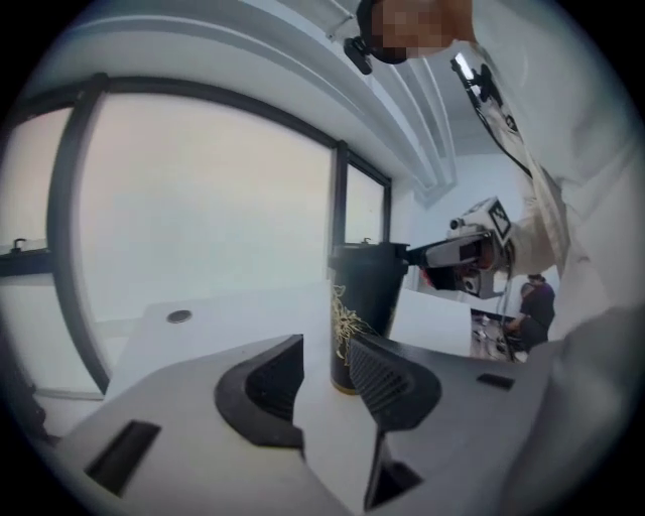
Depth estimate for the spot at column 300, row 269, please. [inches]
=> About 42.1 inches
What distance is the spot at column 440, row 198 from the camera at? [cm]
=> About 207.6 centimeters
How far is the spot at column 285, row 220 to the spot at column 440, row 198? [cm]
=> About 260.1 centimeters
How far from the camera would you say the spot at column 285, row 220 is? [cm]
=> About 94.4 centimeters
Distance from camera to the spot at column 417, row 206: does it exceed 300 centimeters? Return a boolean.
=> False
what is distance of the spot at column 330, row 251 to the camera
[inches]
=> About 47.5 inches
